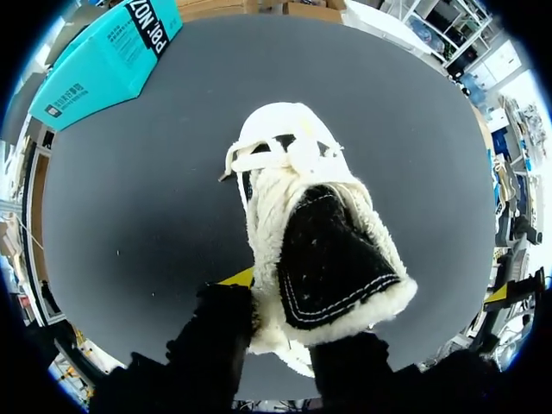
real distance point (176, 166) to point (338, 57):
11 inches
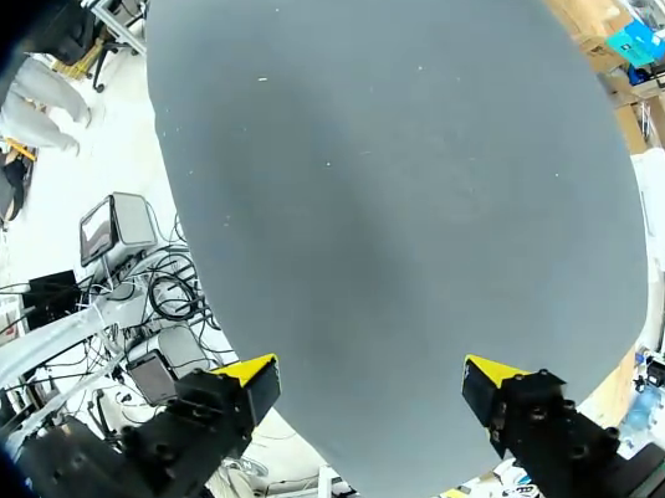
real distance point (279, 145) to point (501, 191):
9 inches
